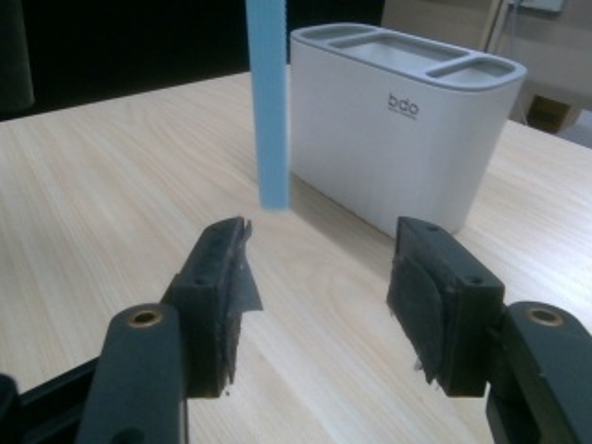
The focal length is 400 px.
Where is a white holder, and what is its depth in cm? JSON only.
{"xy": [396, 119], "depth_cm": 23.4}
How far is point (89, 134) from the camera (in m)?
0.401
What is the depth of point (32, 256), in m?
0.259
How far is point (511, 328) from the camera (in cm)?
6.7
